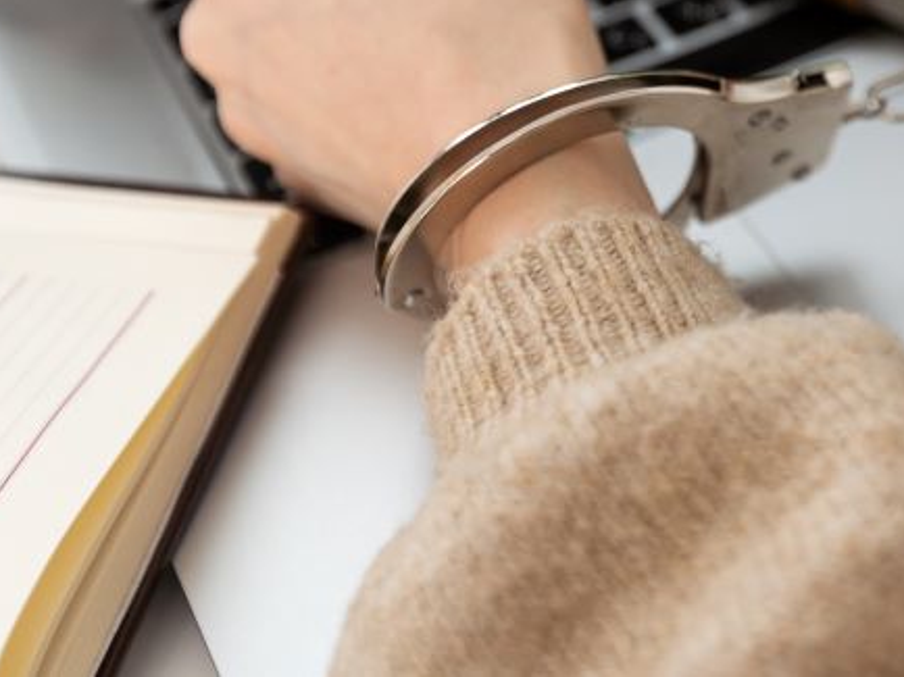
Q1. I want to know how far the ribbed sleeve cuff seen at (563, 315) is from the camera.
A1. 47.3 centimetres

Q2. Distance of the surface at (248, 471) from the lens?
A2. 51.3 centimetres

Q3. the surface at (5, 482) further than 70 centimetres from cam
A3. No

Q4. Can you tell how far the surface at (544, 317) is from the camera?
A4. 47.3 centimetres

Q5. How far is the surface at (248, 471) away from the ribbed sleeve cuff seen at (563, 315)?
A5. 8.1 centimetres

